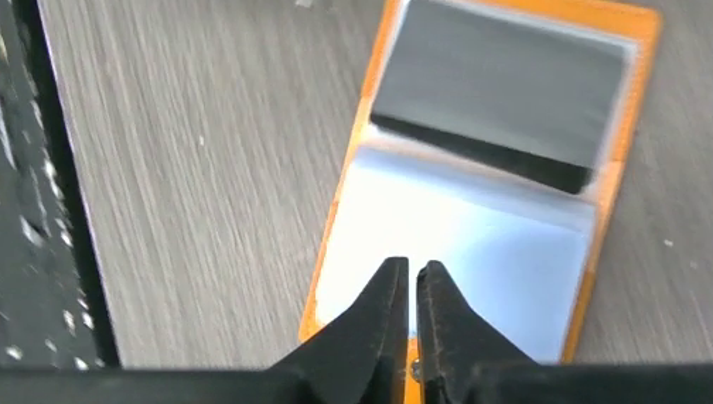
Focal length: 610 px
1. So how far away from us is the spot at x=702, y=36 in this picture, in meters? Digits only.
0.218
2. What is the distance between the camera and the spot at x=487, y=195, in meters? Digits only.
0.225
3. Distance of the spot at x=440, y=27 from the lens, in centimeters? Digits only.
23.4
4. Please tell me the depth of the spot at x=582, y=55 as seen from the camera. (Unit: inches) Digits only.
8.8
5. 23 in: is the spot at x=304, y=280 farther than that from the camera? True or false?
false
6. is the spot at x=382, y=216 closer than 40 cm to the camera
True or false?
true
